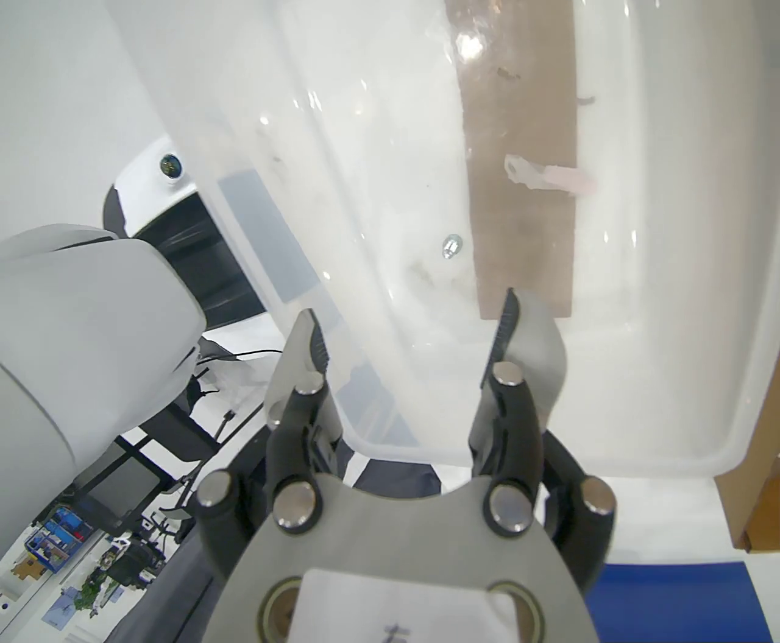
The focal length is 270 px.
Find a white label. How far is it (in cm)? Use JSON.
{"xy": [337, 608], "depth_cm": 4.4}
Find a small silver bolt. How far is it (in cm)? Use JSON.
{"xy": [296, 501], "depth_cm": 5.6}
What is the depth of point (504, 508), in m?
0.054
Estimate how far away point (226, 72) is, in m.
0.163
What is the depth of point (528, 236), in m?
0.177
